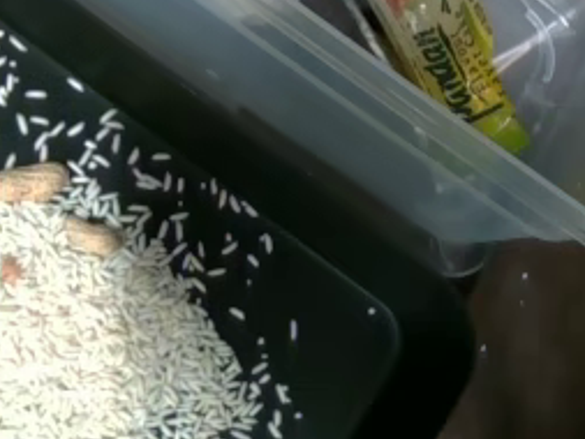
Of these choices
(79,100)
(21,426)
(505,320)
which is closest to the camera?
(21,426)

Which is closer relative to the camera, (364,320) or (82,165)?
(82,165)

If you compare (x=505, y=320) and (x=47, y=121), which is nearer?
(x=47, y=121)

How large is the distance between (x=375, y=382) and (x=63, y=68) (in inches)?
6.18

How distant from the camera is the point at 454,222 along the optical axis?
10.11 inches

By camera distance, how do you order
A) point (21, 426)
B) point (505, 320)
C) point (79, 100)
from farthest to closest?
point (505, 320) > point (79, 100) > point (21, 426)

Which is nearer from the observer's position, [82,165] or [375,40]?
[82,165]

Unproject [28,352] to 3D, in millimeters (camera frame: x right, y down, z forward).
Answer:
(-84, 42, 243)

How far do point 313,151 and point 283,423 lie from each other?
95mm

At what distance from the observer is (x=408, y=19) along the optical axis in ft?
0.90

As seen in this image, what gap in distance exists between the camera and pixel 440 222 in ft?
0.86

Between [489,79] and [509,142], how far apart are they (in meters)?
0.03

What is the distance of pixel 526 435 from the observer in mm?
288

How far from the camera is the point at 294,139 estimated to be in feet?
0.85

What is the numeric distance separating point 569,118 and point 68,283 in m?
0.19

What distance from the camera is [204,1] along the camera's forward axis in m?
0.20

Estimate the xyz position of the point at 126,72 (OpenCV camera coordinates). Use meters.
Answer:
(-0.055, -0.049, 0.248)

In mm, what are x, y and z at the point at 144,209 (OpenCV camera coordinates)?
(-51, -4, 260)

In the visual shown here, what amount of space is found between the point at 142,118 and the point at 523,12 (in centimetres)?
16.4

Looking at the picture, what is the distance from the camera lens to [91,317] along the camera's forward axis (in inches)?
9.82

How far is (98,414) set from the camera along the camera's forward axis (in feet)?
0.81

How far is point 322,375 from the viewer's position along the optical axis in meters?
0.27

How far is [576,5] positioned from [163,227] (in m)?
0.19
